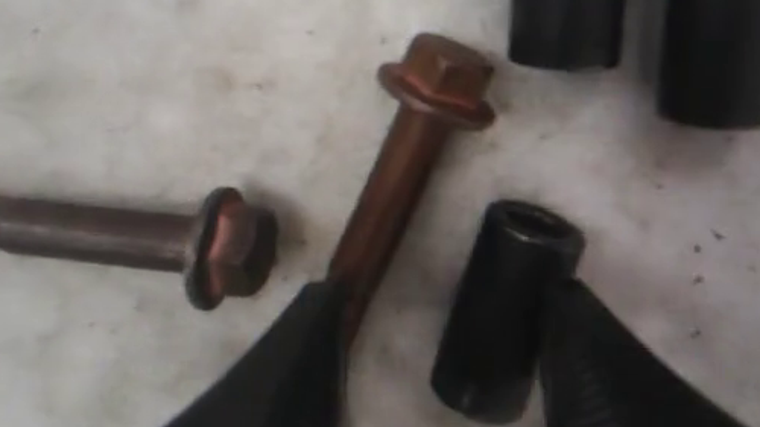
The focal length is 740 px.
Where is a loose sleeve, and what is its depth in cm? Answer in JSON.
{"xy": [505, 315], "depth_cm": 12.2}
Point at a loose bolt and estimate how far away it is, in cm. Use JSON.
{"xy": [409, 161], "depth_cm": 12.0}
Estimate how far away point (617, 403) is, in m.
0.081
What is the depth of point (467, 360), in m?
0.125
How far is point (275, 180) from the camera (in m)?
0.134
